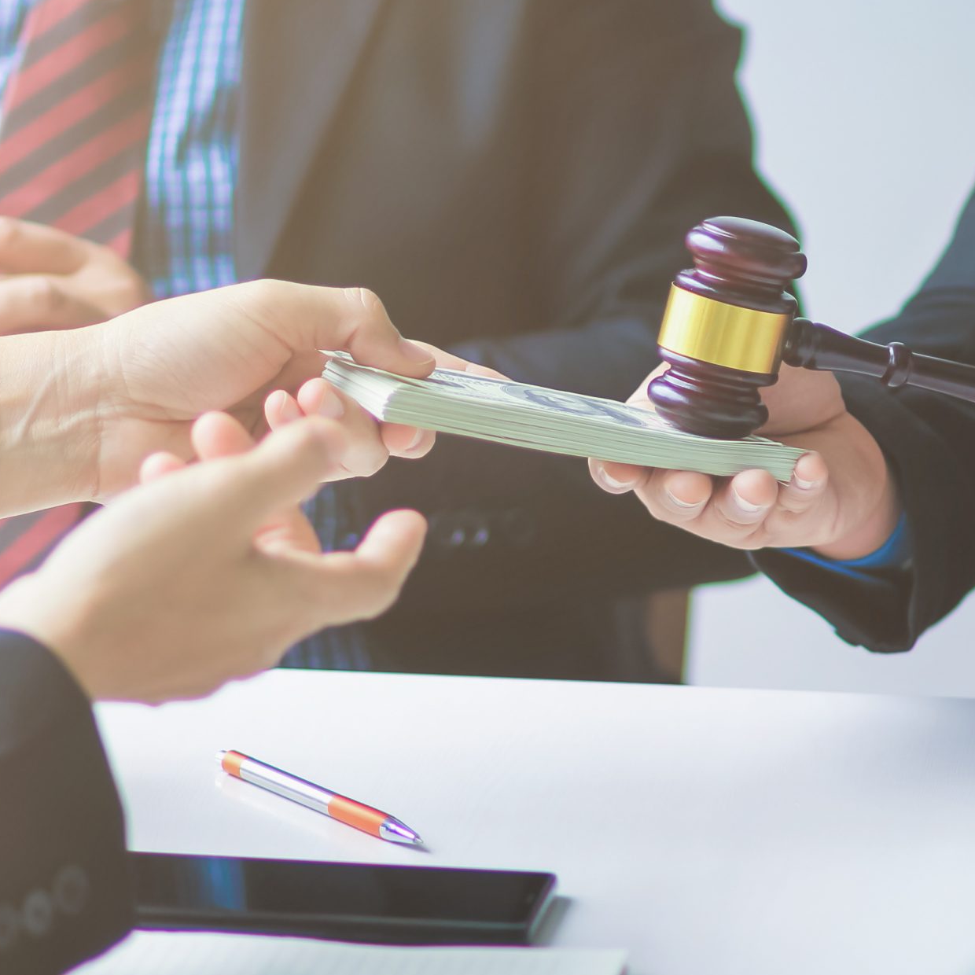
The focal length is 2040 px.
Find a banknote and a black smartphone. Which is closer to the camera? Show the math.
Banknote: pixel (548, 421), depth ≈ 65.9 cm
Black smartphone: pixel (335, 898), depth ≈ 59.6 cm
Comparison: 59.6 < 65.9
Answer: black smartphone
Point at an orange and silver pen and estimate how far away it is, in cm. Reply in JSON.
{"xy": [319, 800], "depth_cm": 67.5}
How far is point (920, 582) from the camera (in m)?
0.851
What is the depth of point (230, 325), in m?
0.767
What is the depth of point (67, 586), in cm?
51.5
